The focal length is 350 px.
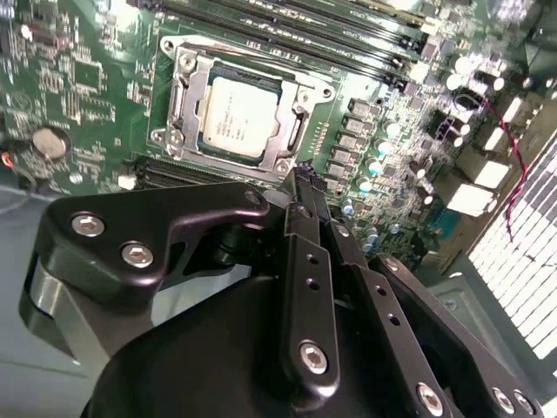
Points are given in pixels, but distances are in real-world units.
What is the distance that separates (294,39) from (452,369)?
6.70 inches

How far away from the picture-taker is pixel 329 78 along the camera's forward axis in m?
0.20

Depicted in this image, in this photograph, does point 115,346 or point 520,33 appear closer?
point 115,346

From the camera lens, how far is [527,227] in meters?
0.18

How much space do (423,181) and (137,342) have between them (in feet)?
0.71

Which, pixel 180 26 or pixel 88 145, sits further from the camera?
pixel 88 145

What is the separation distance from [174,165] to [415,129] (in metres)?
0.16

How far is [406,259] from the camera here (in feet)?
0.88

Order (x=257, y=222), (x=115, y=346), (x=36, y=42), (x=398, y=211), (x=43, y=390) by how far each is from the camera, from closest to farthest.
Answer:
(x=115, y=346) → (x=257, y=222) → (x=43, y=390) → (x=36, y=42) → (x=398, y=211)

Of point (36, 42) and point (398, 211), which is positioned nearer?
point (36, 42)

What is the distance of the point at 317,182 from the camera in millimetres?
156

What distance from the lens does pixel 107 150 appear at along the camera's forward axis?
0.23 metres

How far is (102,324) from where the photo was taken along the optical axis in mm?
66

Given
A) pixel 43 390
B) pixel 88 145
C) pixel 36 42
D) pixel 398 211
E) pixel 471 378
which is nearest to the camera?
pixel 471 378

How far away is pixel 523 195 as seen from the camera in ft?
0.62

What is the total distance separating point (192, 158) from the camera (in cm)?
22.7

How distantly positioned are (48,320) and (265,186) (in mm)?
172

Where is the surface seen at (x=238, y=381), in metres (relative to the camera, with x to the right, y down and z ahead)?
(-0.007, 0.032, 0.062)

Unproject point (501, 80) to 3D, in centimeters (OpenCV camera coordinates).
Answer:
(12.4, -7.0, 18.8)

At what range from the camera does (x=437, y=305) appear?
10.8 centimetres

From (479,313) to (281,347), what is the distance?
0.572 ft

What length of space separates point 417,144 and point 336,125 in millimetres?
54

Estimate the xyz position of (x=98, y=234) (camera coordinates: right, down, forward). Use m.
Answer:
(-0.037, 0.006, 0.071)
